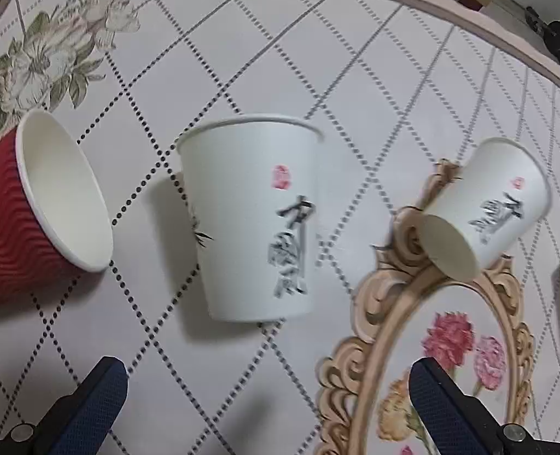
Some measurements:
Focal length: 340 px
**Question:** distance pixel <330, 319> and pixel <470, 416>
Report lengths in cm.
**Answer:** 13.0 cm

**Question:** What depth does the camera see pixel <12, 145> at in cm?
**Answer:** 10.1 cm

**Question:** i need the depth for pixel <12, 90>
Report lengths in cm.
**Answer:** 18.4 cm

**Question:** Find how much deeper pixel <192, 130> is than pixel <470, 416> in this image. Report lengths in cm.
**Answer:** 7.7 cm

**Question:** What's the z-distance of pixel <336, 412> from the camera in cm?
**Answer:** 18.5 cm

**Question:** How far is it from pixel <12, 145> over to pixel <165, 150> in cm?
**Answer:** 10.5 cm

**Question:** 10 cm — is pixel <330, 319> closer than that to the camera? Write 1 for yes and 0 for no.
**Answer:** 0

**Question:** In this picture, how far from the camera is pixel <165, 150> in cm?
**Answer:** 19.9 cm

